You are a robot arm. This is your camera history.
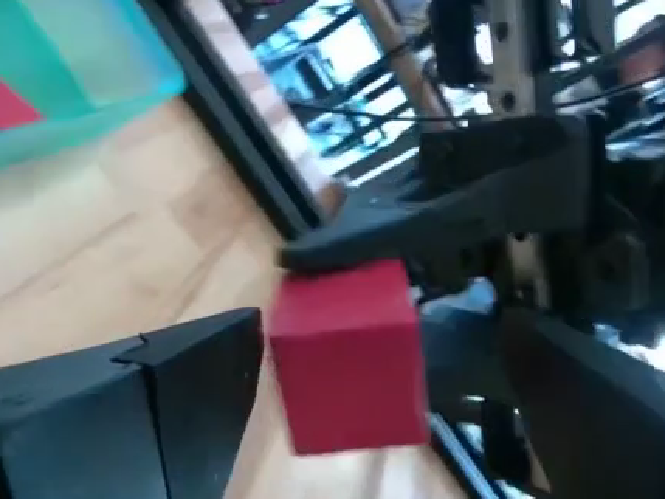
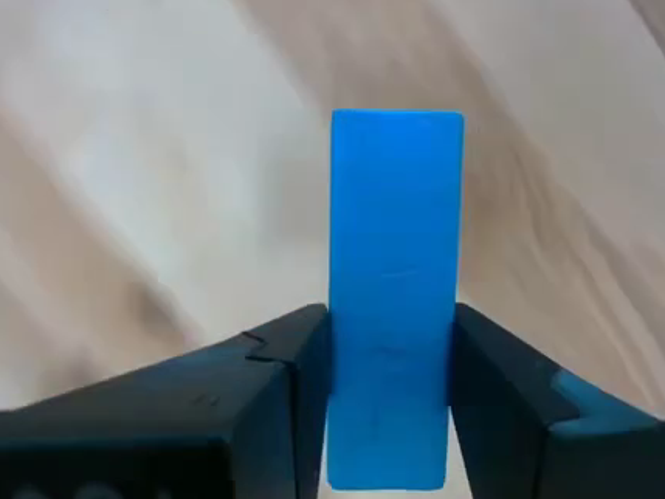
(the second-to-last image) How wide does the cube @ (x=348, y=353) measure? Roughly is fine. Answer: 1 in.
